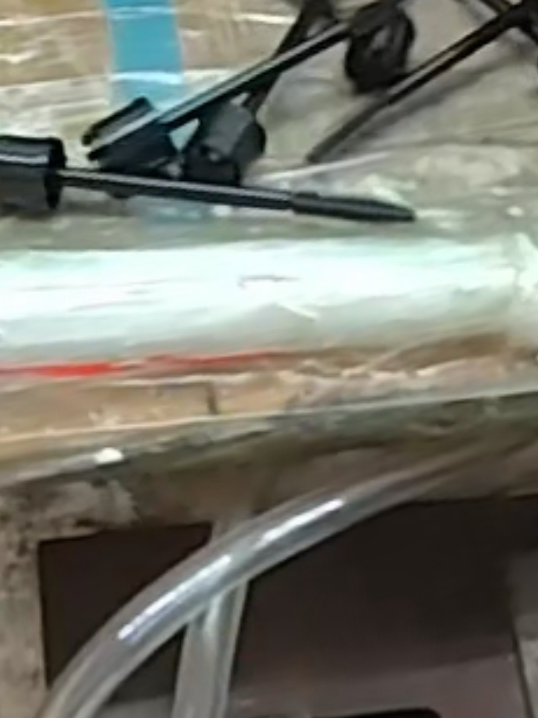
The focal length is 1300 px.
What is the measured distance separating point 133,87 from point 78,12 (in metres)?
0.028

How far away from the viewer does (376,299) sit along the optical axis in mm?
239

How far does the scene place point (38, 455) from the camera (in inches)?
9.45

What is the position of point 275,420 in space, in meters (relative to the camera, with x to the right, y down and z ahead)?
(0.001, 0.011, 0.243)

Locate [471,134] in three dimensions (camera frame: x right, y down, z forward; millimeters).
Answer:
(45, -50, 288)

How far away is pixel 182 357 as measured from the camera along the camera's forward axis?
0.785 ft

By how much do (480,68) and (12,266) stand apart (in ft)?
0.418

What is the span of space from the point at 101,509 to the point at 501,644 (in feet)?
0.328

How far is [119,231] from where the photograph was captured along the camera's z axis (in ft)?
0.848

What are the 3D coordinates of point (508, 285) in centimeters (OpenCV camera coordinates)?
(4.4, -1.4, 24.4)

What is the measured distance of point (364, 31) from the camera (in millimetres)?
290

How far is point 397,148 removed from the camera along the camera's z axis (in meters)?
0.285

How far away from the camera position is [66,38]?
297 millimetres

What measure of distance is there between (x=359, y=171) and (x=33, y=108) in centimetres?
7.4

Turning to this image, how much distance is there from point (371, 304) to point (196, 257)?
0.033 meters

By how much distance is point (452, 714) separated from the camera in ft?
1.020

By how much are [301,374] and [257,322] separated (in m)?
0.014

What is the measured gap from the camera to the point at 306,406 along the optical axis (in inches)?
9.59
